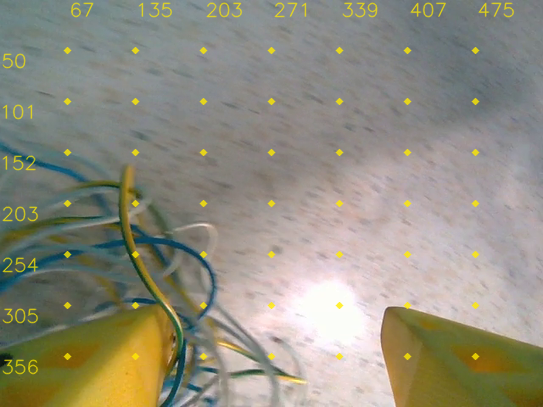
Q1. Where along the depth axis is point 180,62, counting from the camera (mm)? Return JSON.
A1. {"estimate_mm": 134}

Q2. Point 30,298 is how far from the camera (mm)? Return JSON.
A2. {"estimate_mm": 115}

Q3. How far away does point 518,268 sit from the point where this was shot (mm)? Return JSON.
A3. {"estimate_mm": 214}

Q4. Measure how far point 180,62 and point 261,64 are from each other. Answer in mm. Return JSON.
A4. {"estimate_mm": 36}

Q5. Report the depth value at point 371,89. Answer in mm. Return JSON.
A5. {"estimate_mm": 170}

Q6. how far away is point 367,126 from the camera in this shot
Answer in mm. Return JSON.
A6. {"estimate_mm": 169}

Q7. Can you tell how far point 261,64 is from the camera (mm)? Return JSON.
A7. {"estimate_mm": 147}

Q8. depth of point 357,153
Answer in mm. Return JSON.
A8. {"estimate_mm": 166}

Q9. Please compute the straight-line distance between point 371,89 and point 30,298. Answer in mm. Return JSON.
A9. {"estimate_mm": 173}

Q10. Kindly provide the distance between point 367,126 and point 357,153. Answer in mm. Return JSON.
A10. {"estimate_mm": 16}

